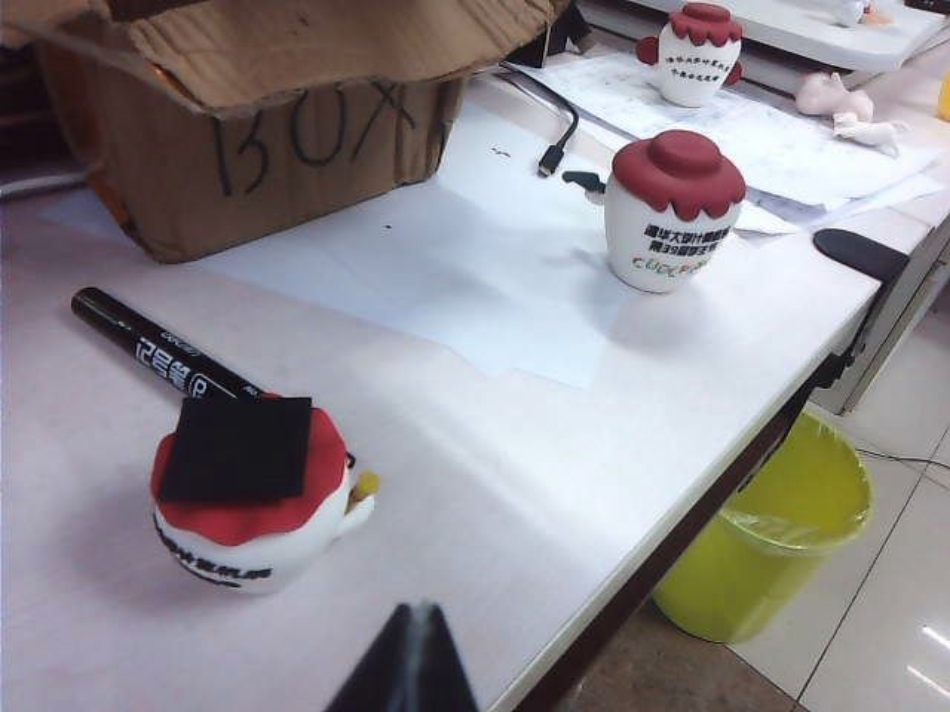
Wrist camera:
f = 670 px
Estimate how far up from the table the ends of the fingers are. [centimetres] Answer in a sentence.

The tool tip's height over the table is 10.7 centimetres.

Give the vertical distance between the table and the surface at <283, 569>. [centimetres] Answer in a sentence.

The surface at <283, 569> is 3.0 centimetres above the table.

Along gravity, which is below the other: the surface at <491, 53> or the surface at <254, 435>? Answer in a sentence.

Of the surface at <491, 53> and the surface at <254, 435>, the surface at <254, 435> is lower.

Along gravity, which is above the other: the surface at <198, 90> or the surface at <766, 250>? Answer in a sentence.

Of the surface at <198, 90> and the surface at <766, 250>, the surface at <198, 90> is higher.

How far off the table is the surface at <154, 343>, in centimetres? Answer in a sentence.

The surface at <154, 343> is 1.5 centimetres above the table.

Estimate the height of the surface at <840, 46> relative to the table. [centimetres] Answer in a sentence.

The surface at <840, 46> is 5.5 centimetres above the table.

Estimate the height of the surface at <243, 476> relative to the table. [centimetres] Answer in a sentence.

Measured up from the table, the surface at <243, 476> is at 5.5 centimetres.

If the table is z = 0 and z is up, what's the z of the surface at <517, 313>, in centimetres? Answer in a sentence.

Measured up from the table, the surface at <517, 313> is at 0.0 centimetres.

